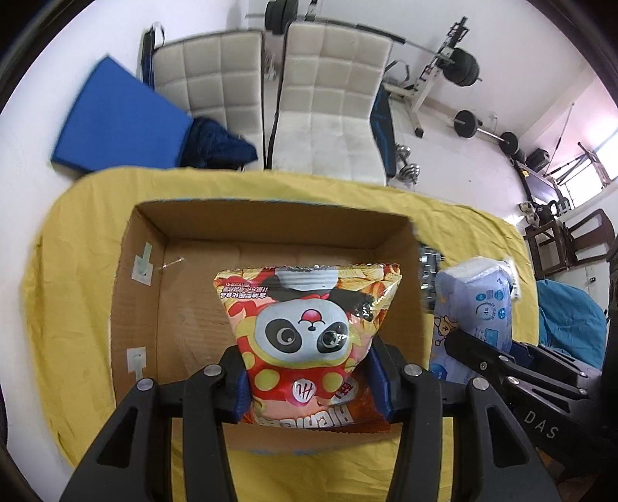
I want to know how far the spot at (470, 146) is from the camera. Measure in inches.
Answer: 64.6 in
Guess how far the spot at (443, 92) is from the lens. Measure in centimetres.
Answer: 149.6 cm
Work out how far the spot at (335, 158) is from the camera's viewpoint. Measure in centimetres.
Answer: 75.3 cm
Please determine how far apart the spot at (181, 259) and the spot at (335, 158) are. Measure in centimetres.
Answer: 64.1 cm
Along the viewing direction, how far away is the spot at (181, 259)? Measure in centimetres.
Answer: 27.9 cm
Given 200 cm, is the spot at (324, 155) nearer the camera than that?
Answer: yes
